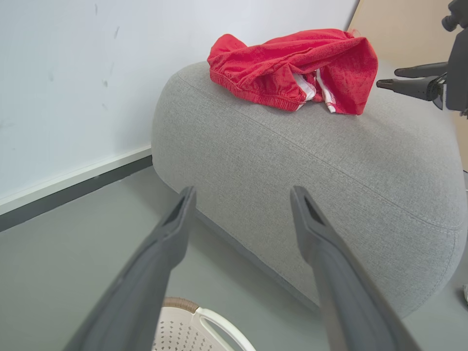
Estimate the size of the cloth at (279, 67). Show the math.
True size ~ 24.8 cm
Endpoints: (209, 64), (376, 73)
Size in pixels = sqrt((376 - 209)**2 + (73 - 64)**2) = 167 px
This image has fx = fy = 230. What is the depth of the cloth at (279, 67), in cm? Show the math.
Distance = focal length * true size / size in pixels = 230 * 24.8 / 167 = 34.2 cm
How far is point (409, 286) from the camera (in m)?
0.29
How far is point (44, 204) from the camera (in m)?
0.46
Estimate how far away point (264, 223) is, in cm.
36.9
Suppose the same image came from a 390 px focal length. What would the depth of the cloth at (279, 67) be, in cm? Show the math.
Distance = focal length * true size / size in pixels = 390 * 24.8 / 167 = 57.9 cm
